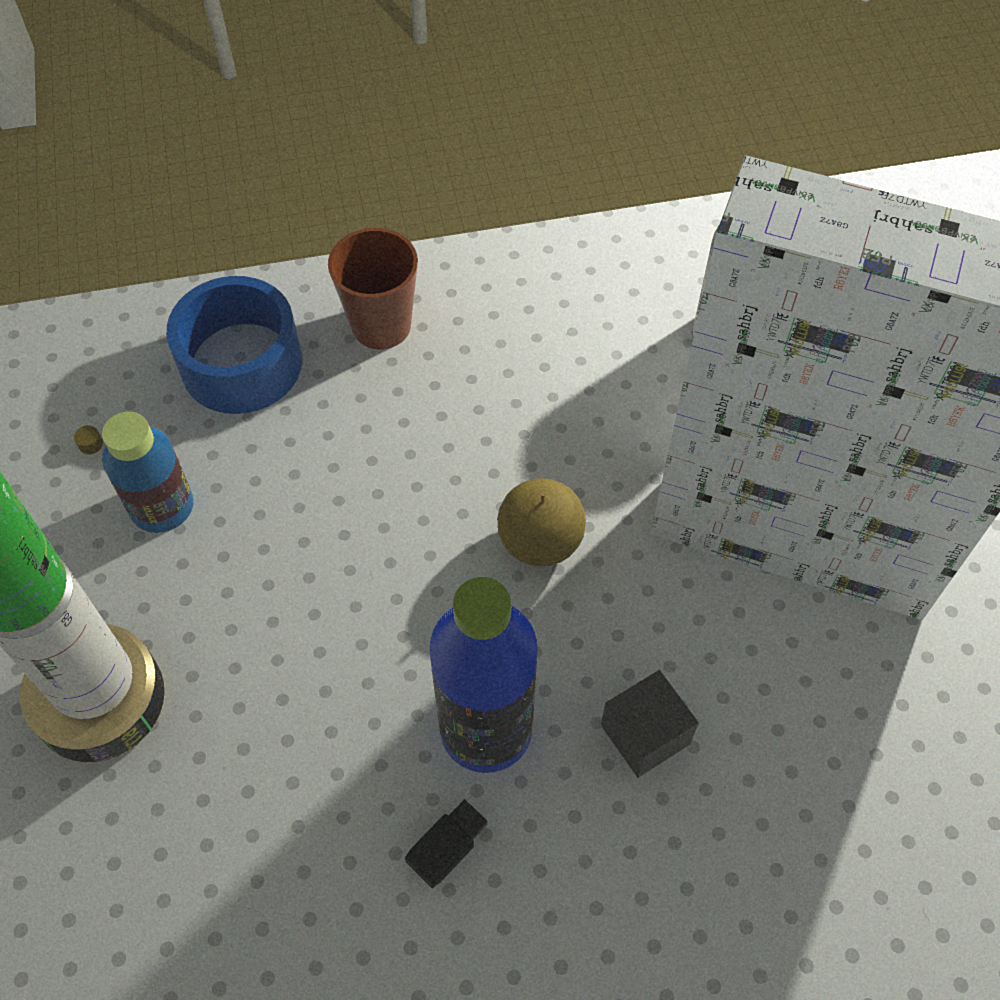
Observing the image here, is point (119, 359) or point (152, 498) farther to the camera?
point (119, 359)

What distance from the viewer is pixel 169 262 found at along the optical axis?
7.081 ft

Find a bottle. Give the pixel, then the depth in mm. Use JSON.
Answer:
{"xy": [484, 677], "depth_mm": 665}

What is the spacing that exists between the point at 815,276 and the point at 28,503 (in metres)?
0.580

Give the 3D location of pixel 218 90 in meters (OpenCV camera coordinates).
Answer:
(-0.539, -0.785, 2.370)

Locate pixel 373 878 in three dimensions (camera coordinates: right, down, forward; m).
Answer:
(-0.078, 0.232, 0.758)

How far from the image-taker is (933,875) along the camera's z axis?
2.487 ft

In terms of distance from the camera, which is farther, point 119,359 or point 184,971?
point 119,359

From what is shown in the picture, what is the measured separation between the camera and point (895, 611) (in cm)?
84.5

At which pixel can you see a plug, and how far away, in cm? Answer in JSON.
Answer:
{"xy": [446, 843], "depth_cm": 75.1}

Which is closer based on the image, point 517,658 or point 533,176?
point 517,658

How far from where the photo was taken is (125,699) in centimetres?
77.9

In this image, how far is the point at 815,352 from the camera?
0.652 m

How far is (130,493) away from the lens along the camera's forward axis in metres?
0.829

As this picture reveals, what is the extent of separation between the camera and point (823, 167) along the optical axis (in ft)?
7.439

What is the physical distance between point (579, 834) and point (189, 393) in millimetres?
437

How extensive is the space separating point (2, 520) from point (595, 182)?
181.4cm

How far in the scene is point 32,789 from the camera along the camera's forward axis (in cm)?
78.6

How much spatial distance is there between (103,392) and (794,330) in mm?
541
